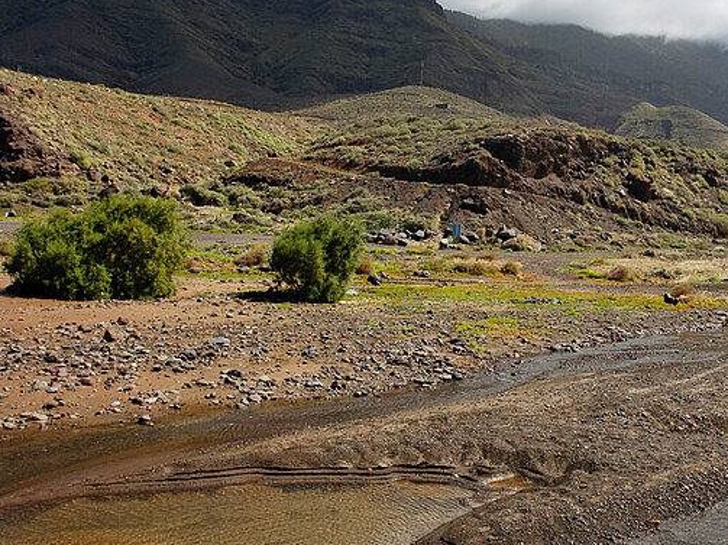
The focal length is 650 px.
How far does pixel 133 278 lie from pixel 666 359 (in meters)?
18.5

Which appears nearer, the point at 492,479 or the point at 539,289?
the point at 492,479

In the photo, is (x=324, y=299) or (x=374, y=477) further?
(x=324, y=299)

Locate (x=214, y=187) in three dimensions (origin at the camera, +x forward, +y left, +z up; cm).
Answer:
(7571, 1530, 942)

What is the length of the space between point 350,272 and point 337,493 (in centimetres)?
1906

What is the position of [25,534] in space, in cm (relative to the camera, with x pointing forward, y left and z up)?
(934, 407, -326)

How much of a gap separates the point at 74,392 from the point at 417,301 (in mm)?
16087

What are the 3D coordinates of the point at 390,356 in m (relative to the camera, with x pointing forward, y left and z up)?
(18.32, -0.89, -2.31)

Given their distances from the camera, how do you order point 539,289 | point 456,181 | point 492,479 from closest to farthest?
point 492,479 < point 539,289 < point 456,181

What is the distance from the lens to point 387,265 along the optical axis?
4378cm

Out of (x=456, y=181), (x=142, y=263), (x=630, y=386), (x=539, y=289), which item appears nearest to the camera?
(x=630, y=386)

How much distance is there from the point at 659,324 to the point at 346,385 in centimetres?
1627

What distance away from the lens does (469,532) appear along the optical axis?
870 centimetres

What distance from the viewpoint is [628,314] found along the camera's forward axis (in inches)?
1090

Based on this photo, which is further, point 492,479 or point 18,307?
point 18,307

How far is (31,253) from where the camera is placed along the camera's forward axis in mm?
23993

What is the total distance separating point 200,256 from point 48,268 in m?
14.6

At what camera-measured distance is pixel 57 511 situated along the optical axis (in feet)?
32.5

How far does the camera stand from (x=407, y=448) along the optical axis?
11.6m

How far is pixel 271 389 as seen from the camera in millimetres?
15396

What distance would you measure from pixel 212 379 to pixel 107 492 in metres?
5.48

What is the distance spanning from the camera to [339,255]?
28482 mm

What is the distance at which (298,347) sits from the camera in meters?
18.9
